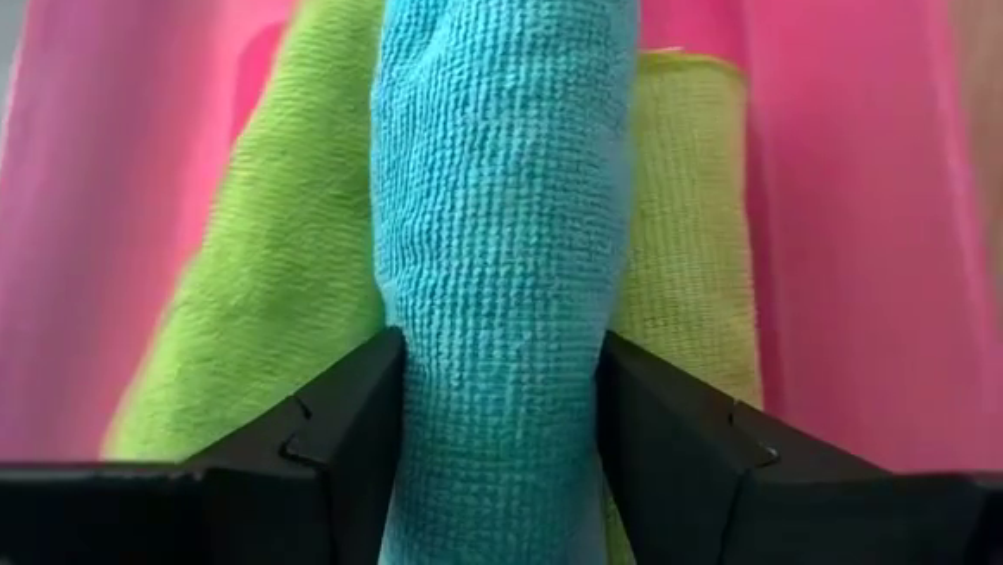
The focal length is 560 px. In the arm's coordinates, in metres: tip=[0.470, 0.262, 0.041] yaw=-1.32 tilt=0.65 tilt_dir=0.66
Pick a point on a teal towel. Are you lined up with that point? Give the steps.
Teal towel: pixel (501, 239)
Spot straight below the gripper: (506, 356)
Gap right in the image ≈ 0.004 m
Gap up in the image ≈ 0.016 m
Image right, in the arm's axes = (cos(yaw), sin(yaw)) = (cos(-1.32), sin(-1.32)) = (0.248, -0.969)
Image up, in the arm's axes = (-sin(yaw), cos(yaw)) = (0.969, 0.248)
Move = gap right × image right + gap up × image up = 0.004 × (0.248, -0.969) + 0.016 × (0.969, 0.248) = (0.016, 0.000) m
Goal = tip + move = (0.470, 0.262) + (0.016, 0.000) = (0.486, 0.262) m
Distance to move = √(0.016² + 0.000²) = 0.016 m
Lined up (within 0.02 m)? 0.016 < 0.02, so yes
